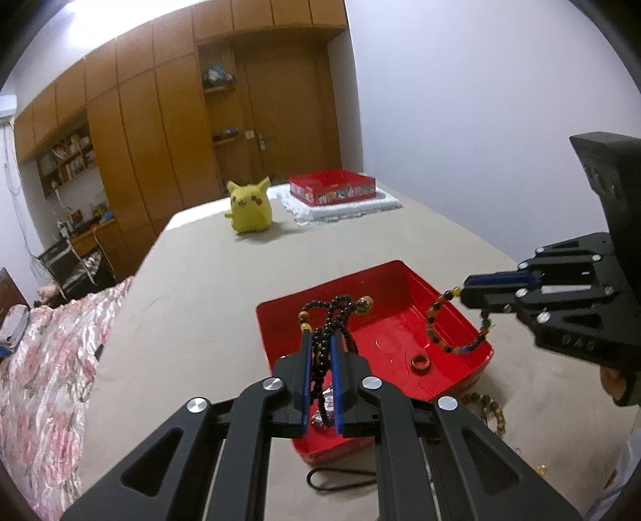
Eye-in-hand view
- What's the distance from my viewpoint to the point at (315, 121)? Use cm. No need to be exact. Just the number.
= 237
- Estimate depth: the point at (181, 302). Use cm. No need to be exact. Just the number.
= 47
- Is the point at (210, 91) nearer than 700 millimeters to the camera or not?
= No.
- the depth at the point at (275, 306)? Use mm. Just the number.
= 359
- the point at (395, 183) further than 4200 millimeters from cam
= No.
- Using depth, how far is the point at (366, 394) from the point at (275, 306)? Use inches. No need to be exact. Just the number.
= 12
